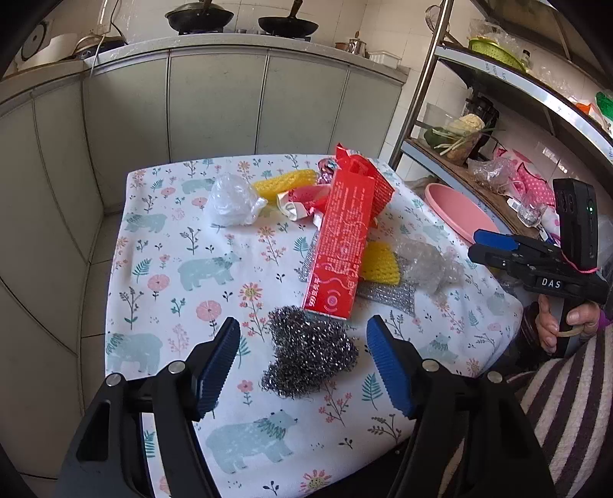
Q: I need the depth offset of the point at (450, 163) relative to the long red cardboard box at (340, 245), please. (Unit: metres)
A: 0.405 m
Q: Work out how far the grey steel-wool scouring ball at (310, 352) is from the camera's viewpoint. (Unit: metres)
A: 0.140 m
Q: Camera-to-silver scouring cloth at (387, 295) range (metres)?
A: 0.231 m
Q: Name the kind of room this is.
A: A kitchen.
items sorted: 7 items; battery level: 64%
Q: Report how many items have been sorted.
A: 7 items have been sorted.
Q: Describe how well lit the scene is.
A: The scene is brightly and fairly evenly lit.
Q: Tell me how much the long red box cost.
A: I can't tell its price from the photo.
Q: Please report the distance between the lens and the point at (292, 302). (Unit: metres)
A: 0.213 m
